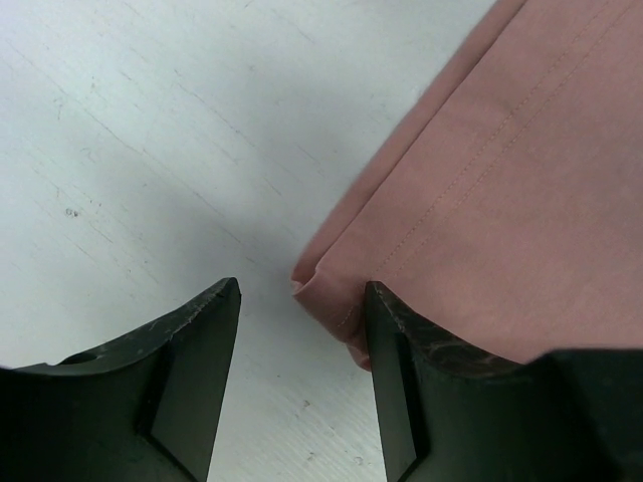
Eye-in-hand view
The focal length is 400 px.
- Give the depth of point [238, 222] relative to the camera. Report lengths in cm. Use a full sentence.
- Relative to the camera, point [238, 222] sits at a depth of 16.1 centimeters.
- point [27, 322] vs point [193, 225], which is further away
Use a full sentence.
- In terms of distance to the camera, between point [27, 322] and point [193, 225] the larger belongs to point [27, 322].
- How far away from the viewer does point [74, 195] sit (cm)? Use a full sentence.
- Looking through the camera, point [74, 195] is about 17.5 centimeters away.
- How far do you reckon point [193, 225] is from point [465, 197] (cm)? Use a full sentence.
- Measured in 3D, the distance from point [193, 225] to point [465, 197] is 10.8 centimeters.
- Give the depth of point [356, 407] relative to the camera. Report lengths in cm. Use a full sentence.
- Relative to the camera, point [356, 407] sits at a depth of 16.8 centimeters.
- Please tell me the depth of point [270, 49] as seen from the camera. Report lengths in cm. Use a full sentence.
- The distance between the lens and point [270, 49] is 14.5 centimeters.
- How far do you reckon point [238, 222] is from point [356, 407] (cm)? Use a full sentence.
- The distance of point [238, 222] from point [356, 407] is about 9.3 centimeters.
